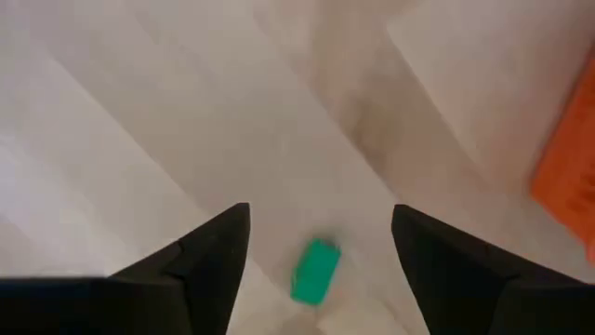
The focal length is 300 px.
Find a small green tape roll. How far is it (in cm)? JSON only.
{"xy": [314, 269], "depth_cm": 16.7}
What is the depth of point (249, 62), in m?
0.153
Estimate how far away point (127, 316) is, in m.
0.043
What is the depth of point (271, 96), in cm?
15.7
